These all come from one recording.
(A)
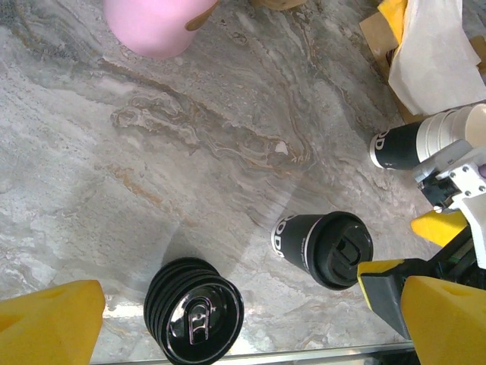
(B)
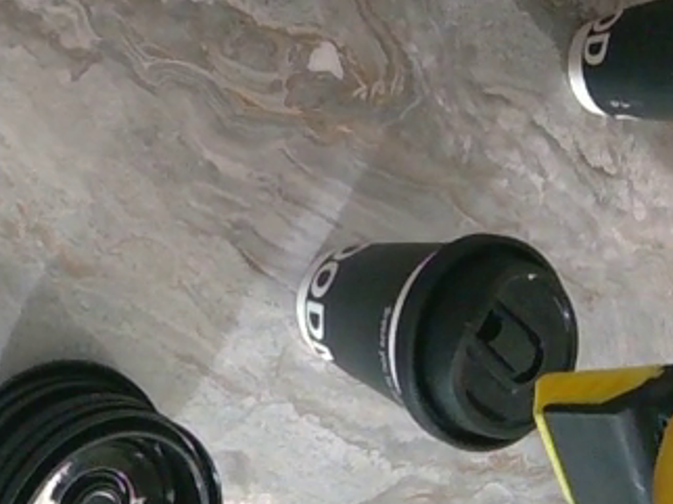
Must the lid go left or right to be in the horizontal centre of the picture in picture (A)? left
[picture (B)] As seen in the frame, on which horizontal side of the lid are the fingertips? left
